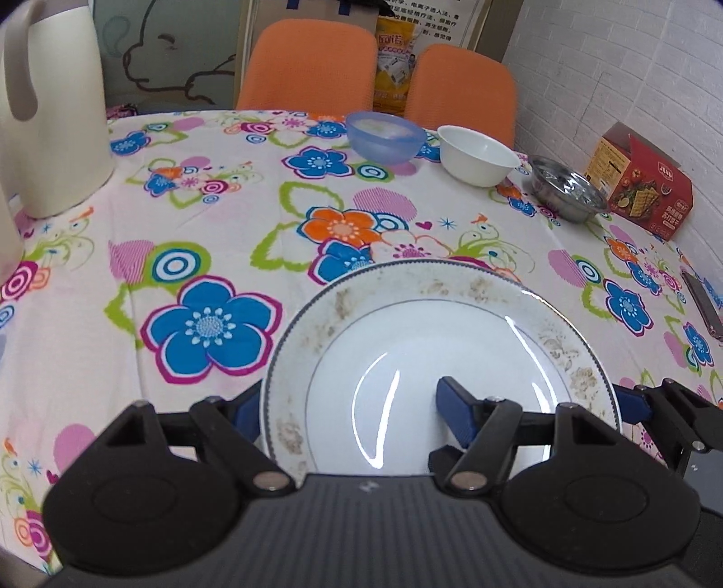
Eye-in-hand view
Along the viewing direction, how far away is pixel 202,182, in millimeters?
The depth is 290 mm.

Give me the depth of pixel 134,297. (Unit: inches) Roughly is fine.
It's about 7 in away.

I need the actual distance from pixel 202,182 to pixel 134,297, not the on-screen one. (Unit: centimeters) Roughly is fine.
Estimated: 15 cm.

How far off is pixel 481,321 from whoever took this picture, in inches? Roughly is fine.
That's 7 in.

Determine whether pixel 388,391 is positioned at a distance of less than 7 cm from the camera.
no

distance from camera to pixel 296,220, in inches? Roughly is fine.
It's 11 in away.

